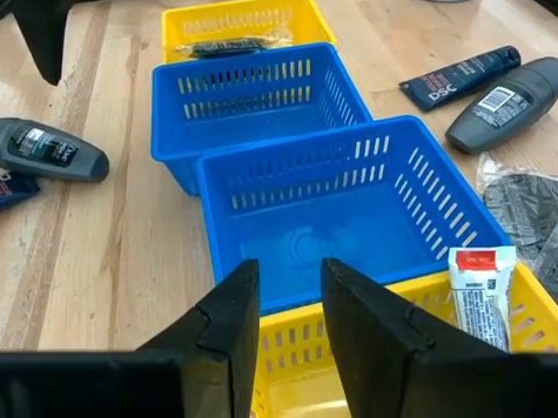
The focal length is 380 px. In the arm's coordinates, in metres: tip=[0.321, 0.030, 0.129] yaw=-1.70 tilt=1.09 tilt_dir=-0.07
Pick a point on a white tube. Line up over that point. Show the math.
White tube: at (483, 294)
Spot straight below the gripper: (294, 397)
Error right in the picture ≈ 0.089 m
Error up in the picture ≈ 0.027 m
Picture right, in the arm's axes = (cos(yaw), sin(yaw)) = (cos(-1.70), sin(-1.70)) = (-0.129, -0.992)
Picture up, in the arm's axes = (-sin(yaw), cos(yaw)) = (0.992, -0.129)
Move = error right × picture right + error up × picture up = 0.089 × (-0.129, -0.992) + 0.027 × (0.992, -0.129) = (0.015, -0.092) m
New position = tip + move = (0.321, 0.030) + (0.015, -0.092) = (0.336, -0.062) m
Distance to move = √(0.015² + (-0.092)²) = 0.093 m
Lined up to begin with (within 0.02 m)? 0.093 ≥ 0.02, so no
